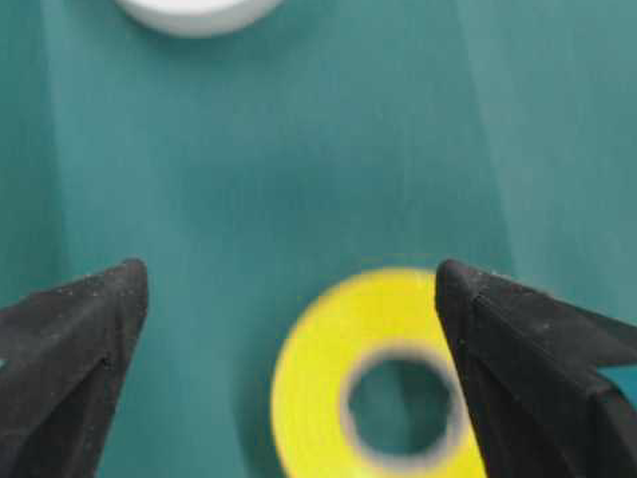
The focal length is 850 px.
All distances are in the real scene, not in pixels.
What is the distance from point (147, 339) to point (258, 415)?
1.65 inches

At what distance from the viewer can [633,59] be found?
27.5cm

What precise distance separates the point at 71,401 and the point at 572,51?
203mm

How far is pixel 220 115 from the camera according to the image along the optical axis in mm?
275

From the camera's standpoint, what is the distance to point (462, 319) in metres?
0.15

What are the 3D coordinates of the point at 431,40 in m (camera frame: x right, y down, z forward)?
(0.036, -0.064, 0.277)

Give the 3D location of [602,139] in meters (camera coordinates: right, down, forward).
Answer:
(0.088, -0.031, 0.271)

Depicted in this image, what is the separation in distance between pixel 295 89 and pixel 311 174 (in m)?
0.03

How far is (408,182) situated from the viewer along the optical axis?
27.0cm

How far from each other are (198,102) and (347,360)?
0.10m

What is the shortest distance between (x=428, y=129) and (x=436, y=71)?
19 millimetres

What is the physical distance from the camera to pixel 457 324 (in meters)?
0.15

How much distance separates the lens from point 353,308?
0.809ft

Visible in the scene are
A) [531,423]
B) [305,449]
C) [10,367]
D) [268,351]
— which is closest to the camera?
[10,367]

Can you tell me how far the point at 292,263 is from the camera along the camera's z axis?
0.27 meters

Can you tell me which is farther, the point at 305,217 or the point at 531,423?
the point at 305,217

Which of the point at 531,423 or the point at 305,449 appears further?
the point at 305,449

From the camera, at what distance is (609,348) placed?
113 millimetres

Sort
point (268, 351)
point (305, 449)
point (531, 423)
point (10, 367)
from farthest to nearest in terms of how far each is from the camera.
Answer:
point (268, 351) > point (305, 449) > point (531, 423) > point (10, 367)

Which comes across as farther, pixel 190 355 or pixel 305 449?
pixel 190 355

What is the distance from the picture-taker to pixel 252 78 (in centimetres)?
27.6

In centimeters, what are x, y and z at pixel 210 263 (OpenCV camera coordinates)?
(-3.4, 0.8, 26.7)

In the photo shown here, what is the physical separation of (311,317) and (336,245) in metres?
0.03
